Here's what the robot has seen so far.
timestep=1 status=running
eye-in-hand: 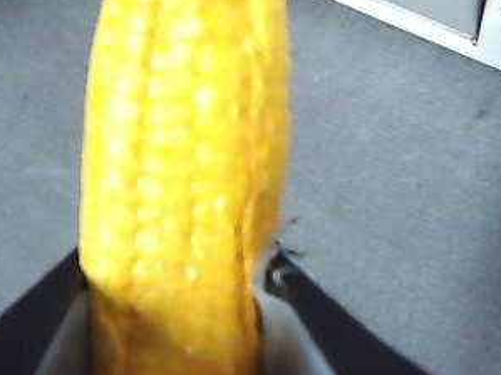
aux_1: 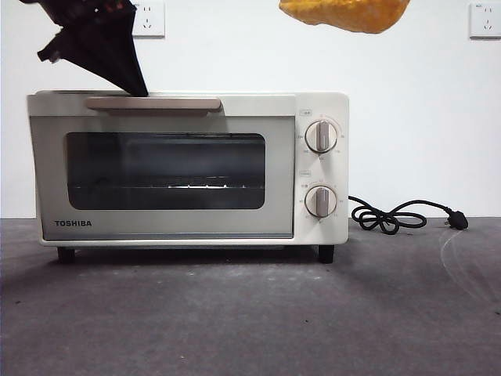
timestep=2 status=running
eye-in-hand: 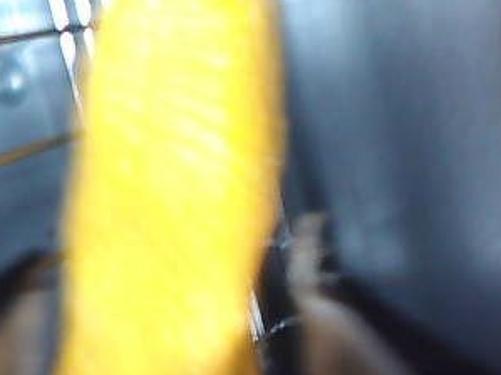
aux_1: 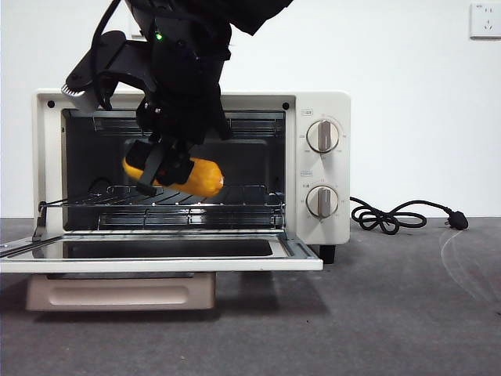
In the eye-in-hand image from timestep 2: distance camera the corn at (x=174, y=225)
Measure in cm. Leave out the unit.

12.6

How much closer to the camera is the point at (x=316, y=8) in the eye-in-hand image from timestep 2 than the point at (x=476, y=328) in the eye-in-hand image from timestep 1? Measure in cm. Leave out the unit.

6.5

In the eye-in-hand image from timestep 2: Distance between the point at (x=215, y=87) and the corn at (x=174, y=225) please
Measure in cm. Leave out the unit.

2.4

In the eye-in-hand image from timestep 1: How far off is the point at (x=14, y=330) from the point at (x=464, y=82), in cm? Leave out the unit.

32.5

